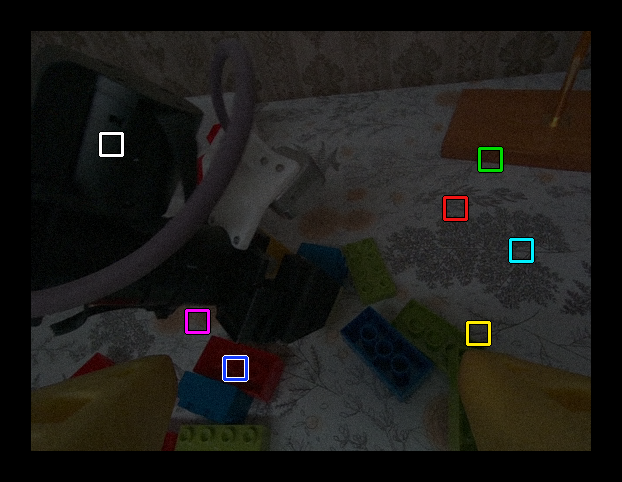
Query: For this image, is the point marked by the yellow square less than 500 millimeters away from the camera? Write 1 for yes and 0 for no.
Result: 1
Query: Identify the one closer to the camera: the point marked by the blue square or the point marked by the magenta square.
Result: Of the point marked by the blue square and the point marked by the magenta square, nearest the camera position is the point marked by the blue square.
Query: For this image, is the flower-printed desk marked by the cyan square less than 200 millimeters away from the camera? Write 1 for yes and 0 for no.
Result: 0
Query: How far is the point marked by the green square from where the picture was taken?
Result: From the look of it, the point marked by the green square is 365 millimeters from the camera.
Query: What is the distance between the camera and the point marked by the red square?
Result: The estimated depth of the point marked by the red square from the camera is 340 millimeters.
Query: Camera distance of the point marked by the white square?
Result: Along the camera's viewing axis, the point marked by the white square is 143 millimeters out.
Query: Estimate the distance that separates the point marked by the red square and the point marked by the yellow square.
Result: The Euclidean distance from the point marked by the red square to the point marked by the yellow square measures 132 millimeters.
